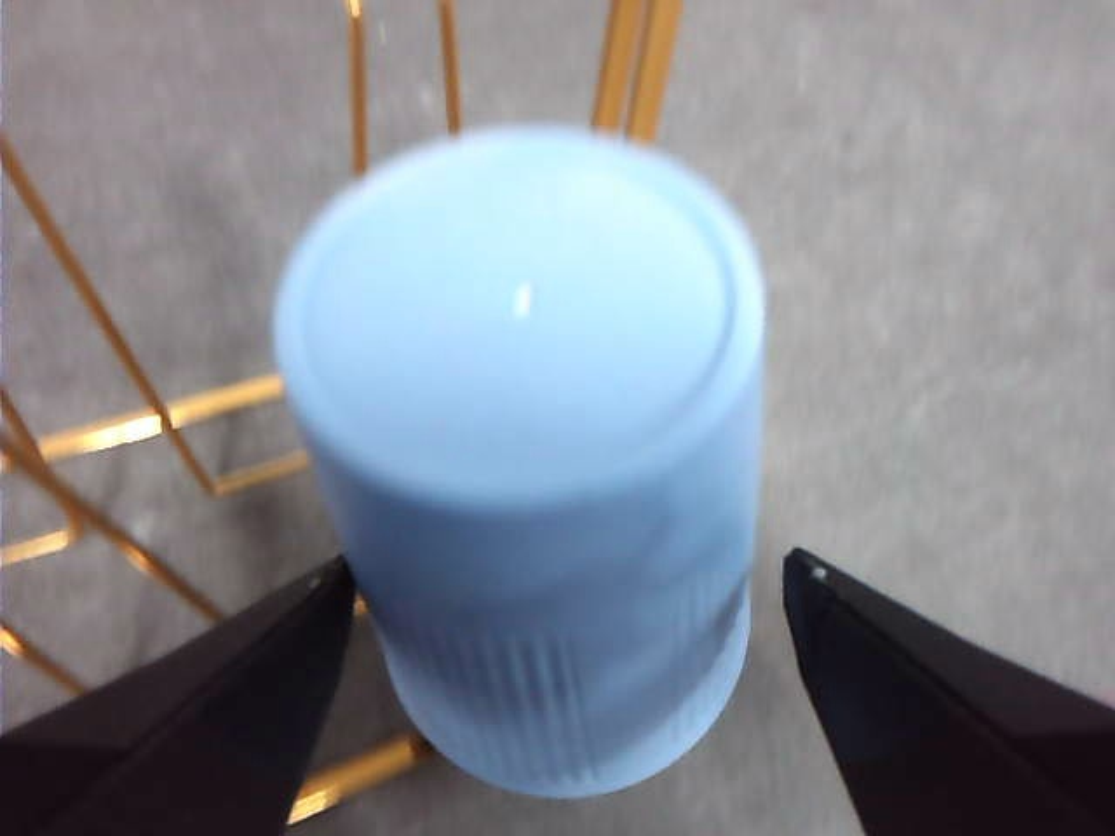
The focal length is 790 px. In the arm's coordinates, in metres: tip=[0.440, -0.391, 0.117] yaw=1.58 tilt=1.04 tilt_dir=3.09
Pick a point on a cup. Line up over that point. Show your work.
Cup: pixel (523, 438)
Spot straight below the gripper: (569, 579)
Gap right in the image: about -0.010 m
Gap up in the image: about -0.012 m (measured parallel to the ground, though from here the point appears above the landing spot)
Image right, in the arm's axes = (cos(yaw), sin(yaw)) = (cos(1.58), sin(1.58)) = (-0.009, 1.000)
Image up, in the arm's axes = (-sin(yaw), cos(yaw)) = (-1.000, -0.009)
Move = gap right * image right + gap up * image up = -0.010 * (-0.009, 1.000) + (-0.012) * (-1.000, -0.009) = (0.012, -0.010) m
Goal = tip + move = (0.440, -0.391) + (0.012, -0.010) = (0.452, -0.401) m
Distance to move = sqrt(0.012^2 + (-0.010)^2) = 0.016 m
Lined up before the move (within 0.02 m)? 0.016 < 0.02, so yes
